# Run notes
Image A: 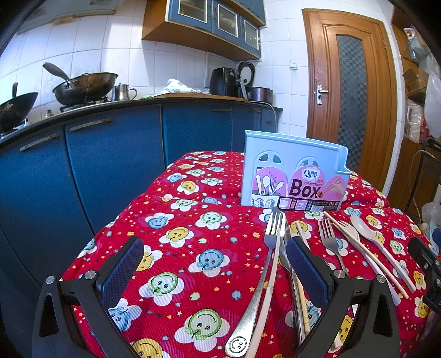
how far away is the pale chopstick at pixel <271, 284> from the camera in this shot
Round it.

13 cm

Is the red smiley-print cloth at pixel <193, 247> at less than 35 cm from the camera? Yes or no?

yes

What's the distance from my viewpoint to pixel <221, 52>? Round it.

118 cm

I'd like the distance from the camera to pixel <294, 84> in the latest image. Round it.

123 cm

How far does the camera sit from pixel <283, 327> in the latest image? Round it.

9 cm

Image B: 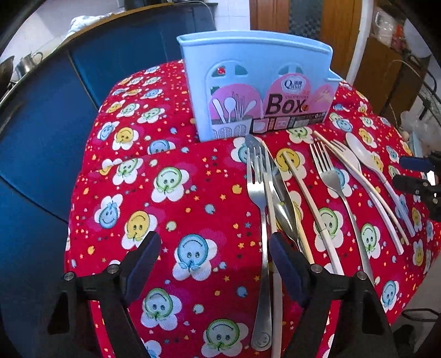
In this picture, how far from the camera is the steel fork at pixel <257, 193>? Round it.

15 cm

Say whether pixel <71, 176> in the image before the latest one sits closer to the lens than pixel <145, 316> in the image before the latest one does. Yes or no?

no

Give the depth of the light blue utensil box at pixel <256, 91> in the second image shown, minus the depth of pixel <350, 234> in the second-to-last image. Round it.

-3 cm

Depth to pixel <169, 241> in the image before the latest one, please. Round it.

19 cm

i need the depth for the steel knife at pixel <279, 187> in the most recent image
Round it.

15 cm

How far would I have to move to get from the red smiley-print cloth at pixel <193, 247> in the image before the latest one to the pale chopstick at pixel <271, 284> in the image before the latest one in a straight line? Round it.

9 cm

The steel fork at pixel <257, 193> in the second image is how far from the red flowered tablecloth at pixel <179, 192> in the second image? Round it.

7 cm

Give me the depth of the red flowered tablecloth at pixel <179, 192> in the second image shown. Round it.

16 cm

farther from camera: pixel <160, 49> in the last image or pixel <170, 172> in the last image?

pixel <160, 49> in the last image

